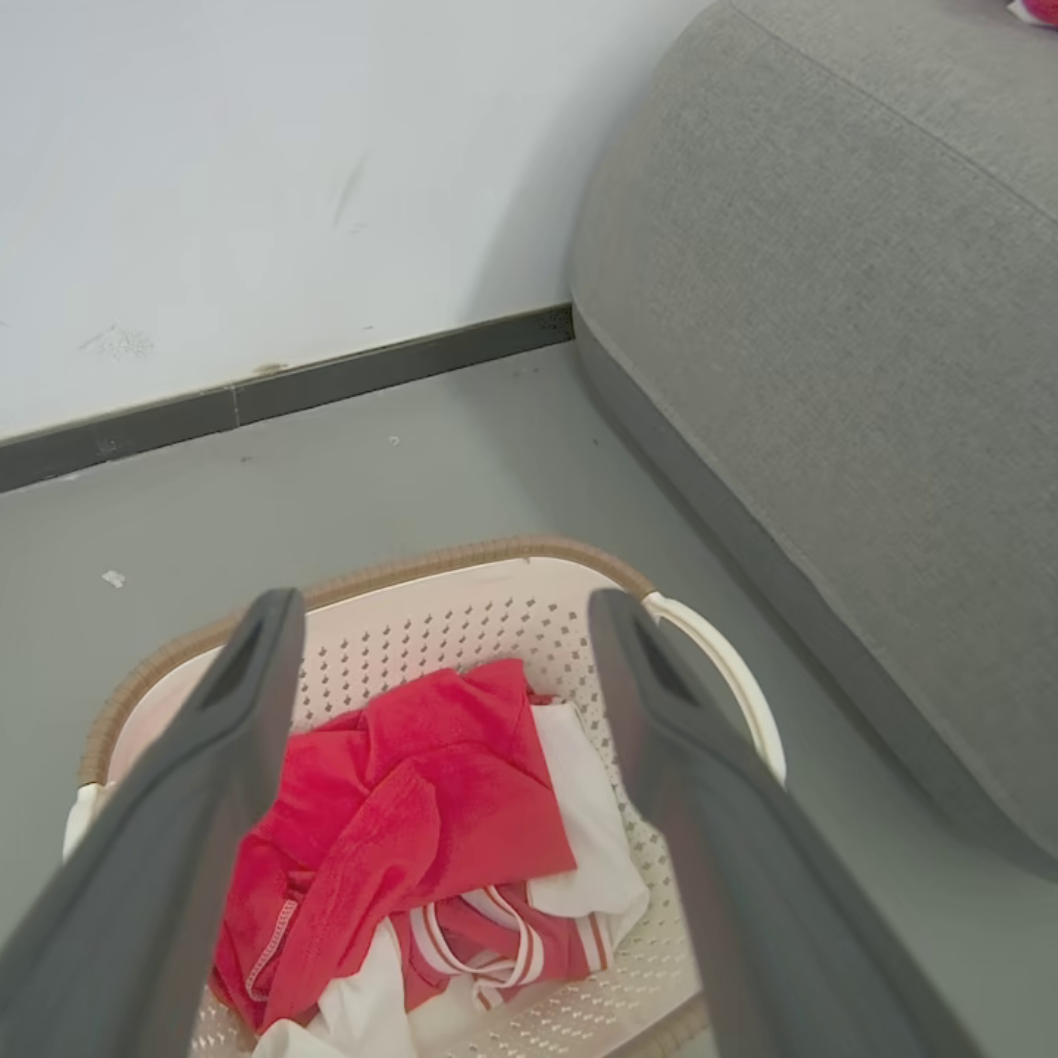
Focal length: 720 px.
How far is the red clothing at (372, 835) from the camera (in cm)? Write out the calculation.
Actual size ≈ 10.3 cm
Edge pixels: (316, 730), (412, 909)
Size in pixels = sqrt((412 - 316)^2 + (909 - 730)^2) = 203 px
Distance from the camera = focal length * actual size / size in pixels = 720 * 10.3 / 203 = 36.5 cm
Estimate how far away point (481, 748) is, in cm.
41.9
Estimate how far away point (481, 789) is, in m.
0.401
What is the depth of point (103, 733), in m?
0.296
